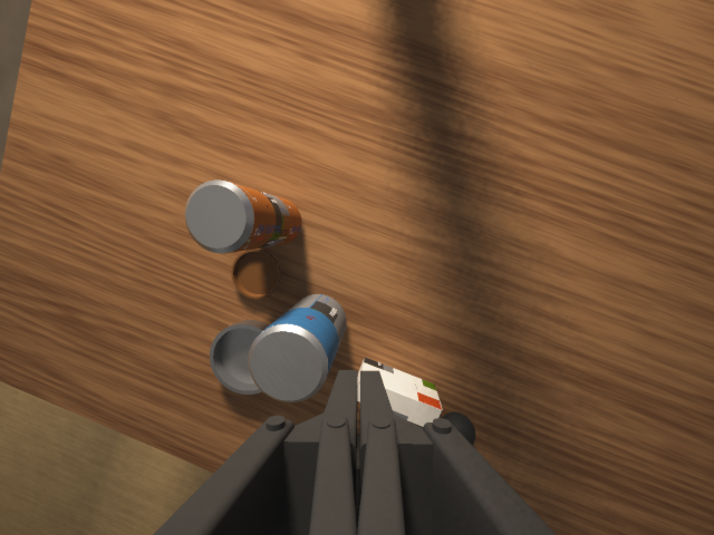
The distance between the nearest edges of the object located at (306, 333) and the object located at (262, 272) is 2.9 cm.
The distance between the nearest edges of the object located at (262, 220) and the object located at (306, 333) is 6.5 cm.
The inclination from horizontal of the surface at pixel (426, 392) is 90°.
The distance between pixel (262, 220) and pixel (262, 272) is 13.5 cm.
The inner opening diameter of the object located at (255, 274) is 5.3 cm.
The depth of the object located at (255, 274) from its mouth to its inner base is 0.7 cm.
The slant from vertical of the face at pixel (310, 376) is 90°.
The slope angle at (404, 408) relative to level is 0°.
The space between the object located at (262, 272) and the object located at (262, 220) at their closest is 1.1 cm.
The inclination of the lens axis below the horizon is 81°.
